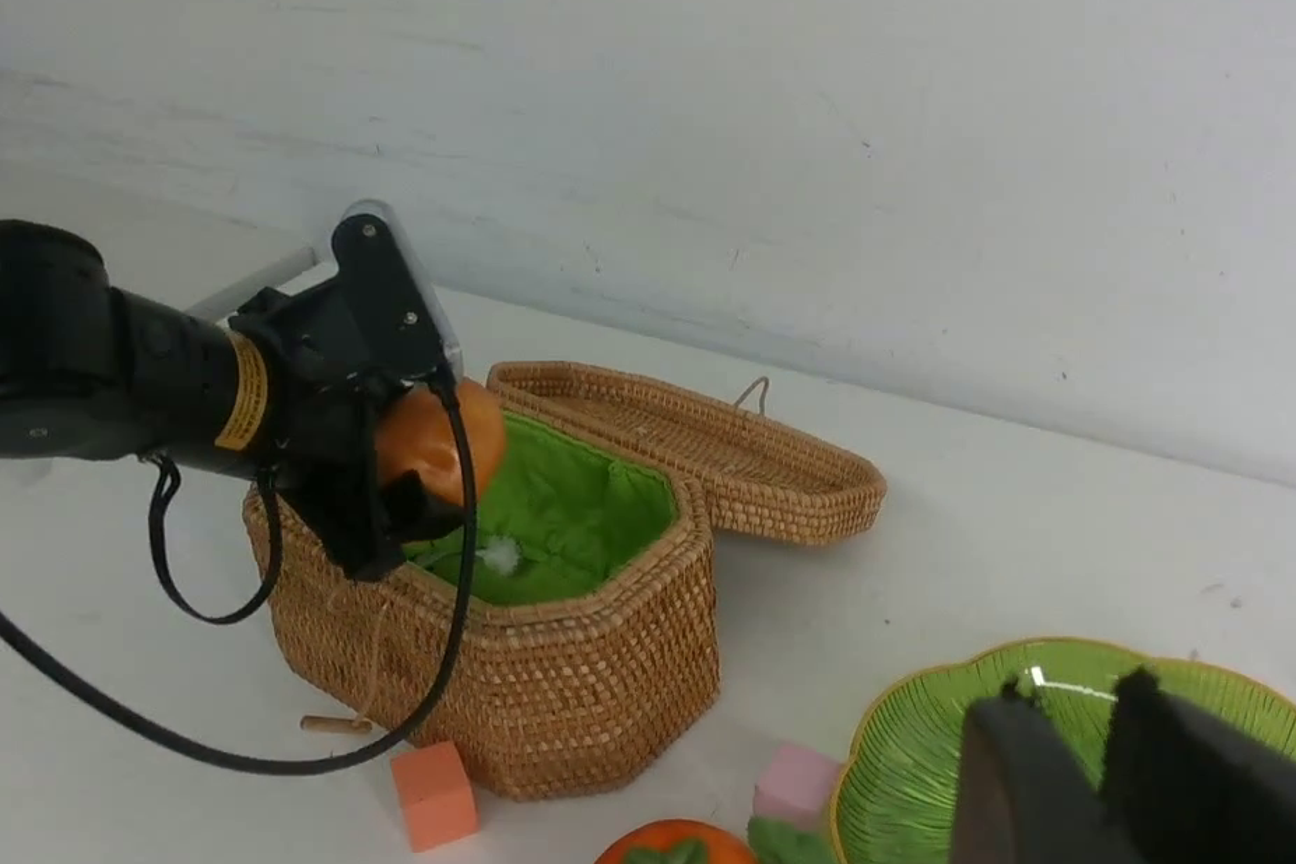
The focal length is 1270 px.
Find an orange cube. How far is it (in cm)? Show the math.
Location: (432, 785)
Edge pixels: (422, 749), (448, 842)
Size in pixels = √((448 − 422)² + (842 − 749)²) = 97 px
True size ≈ 5.0 cm
Distance = focal length × true size / size in pixels = 1270 × 5.0 / 97 = 65.5 cm
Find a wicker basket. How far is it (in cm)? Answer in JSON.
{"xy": [587, 673], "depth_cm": 60.6}
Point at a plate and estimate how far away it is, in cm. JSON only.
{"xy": [899, 780], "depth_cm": 63.4}
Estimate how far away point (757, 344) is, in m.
1.043
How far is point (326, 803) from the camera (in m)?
0.689
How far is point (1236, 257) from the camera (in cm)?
78.1
